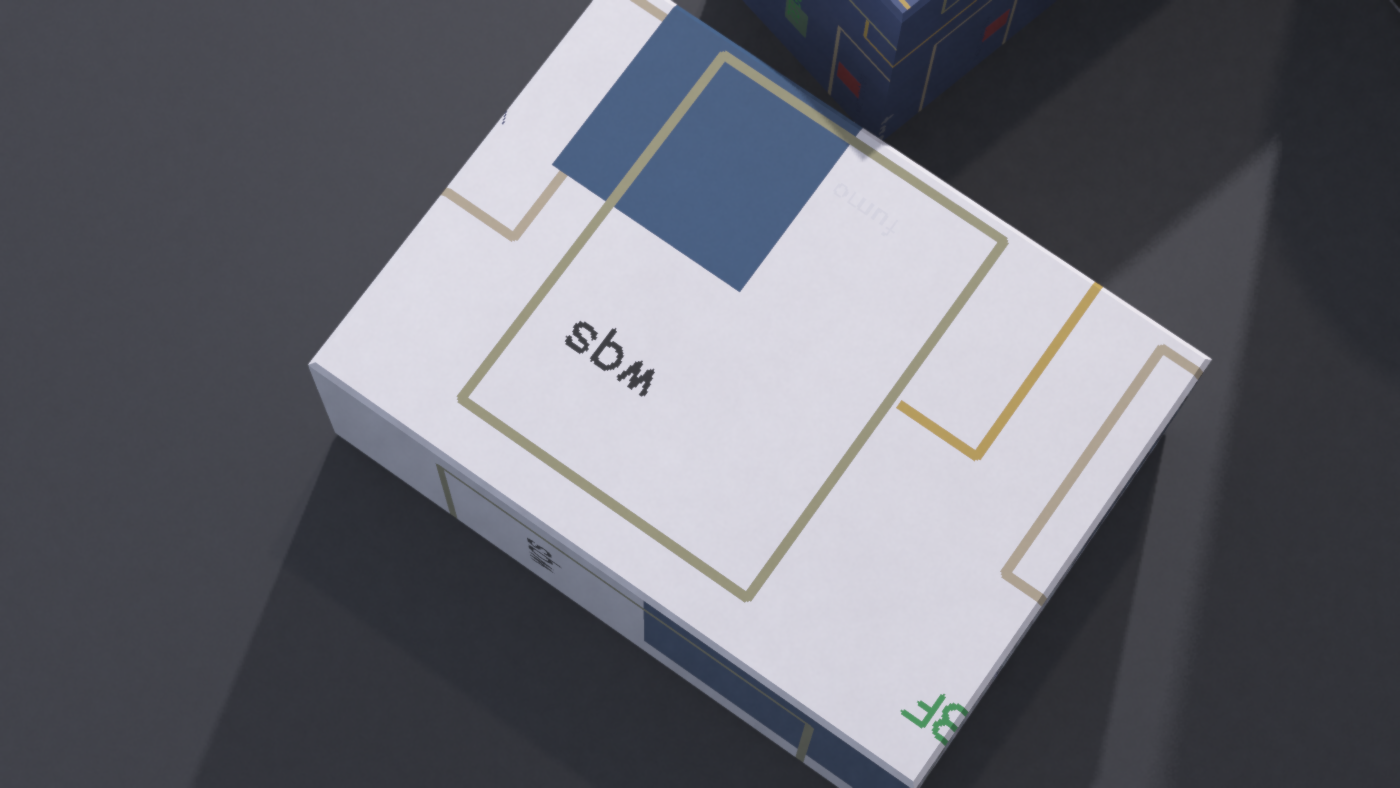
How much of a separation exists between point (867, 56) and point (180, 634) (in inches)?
5.20

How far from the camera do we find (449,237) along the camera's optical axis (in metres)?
0.407

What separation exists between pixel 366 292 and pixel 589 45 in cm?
4.8

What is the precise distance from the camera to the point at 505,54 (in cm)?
45.5

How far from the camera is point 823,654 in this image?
1.284 feet

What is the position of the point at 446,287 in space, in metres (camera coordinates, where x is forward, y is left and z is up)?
(0.405, 0.035, 0.015)

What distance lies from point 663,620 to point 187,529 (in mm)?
81

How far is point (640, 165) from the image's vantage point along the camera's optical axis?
0.410 meters

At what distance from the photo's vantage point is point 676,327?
0.404 meters

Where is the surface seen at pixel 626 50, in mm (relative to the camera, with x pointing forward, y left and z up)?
(415, 10, 49)

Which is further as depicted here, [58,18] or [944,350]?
[58,18]

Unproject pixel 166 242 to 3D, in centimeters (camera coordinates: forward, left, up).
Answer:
(44.5, 8.2, 2.3)

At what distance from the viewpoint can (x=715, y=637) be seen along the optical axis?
392mm

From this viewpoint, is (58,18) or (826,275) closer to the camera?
(826,275)

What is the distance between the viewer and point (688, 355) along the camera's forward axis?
40.3cm

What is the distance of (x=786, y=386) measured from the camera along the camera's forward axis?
40.2 cm

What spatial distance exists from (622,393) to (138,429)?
0.082 metres

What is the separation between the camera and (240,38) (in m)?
0.455

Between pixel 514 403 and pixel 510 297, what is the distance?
15mm

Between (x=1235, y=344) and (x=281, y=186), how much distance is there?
0.148 m
